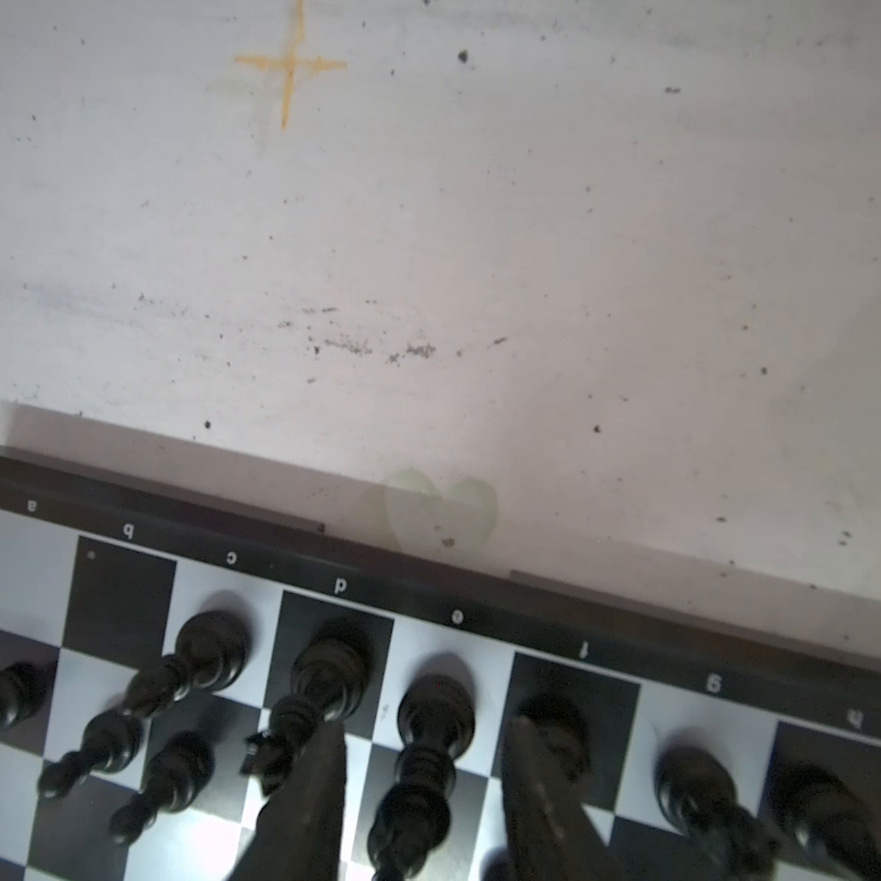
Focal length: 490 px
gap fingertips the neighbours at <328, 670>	3.7 cm
